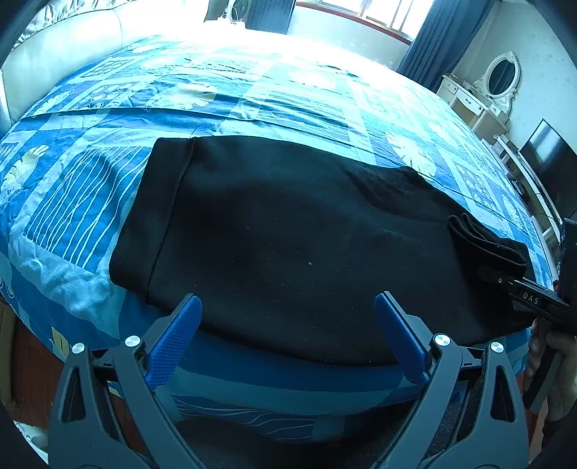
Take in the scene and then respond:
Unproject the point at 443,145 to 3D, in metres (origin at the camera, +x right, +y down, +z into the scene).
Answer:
(0.426, -0.239, 0.467)

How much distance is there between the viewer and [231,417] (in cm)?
14.7

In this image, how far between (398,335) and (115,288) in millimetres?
187

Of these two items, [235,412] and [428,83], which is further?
[428,83]

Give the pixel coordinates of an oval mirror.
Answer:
(500, 74)

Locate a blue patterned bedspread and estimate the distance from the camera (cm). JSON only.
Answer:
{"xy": [252, 100], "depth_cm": 32.6}

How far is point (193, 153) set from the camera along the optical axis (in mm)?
184

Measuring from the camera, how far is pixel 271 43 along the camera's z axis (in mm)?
731

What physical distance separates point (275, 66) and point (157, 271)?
60.9 centimetres

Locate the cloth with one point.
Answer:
(483, 245)

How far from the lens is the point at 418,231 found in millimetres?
216

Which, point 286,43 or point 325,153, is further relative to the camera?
point 286,43

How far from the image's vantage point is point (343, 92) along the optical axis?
45.9cm

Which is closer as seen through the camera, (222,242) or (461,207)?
(222,242)

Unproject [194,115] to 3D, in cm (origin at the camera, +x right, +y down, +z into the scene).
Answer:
(-13.9, -17.3, 27.4)

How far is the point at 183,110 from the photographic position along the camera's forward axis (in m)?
0.27

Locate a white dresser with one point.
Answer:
[469,107]

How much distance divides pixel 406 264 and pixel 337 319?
92 millimetres

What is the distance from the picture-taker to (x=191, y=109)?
0.925 ft

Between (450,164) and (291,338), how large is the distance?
523 mm

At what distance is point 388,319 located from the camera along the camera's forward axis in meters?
0.09
